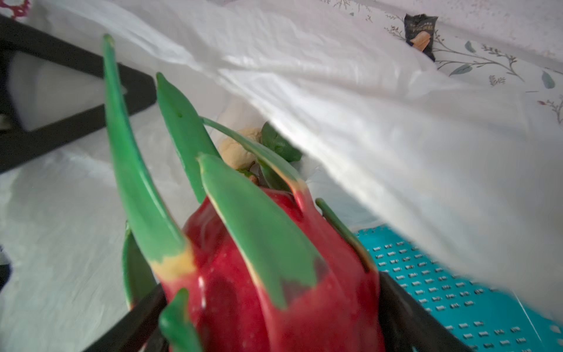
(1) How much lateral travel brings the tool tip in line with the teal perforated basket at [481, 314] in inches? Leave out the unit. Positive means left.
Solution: -8.9
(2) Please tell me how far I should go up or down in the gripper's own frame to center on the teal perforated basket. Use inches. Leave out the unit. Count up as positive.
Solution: -5.6
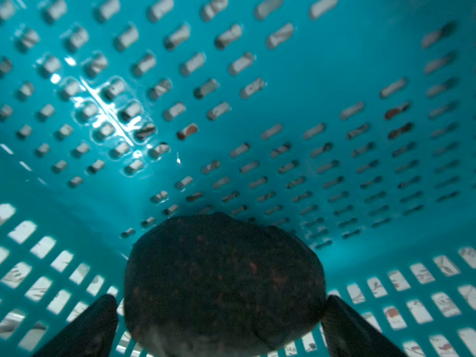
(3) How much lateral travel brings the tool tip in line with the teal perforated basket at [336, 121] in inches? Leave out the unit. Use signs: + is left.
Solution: -1.9
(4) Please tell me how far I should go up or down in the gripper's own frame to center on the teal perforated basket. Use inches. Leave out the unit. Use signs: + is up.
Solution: 2.8
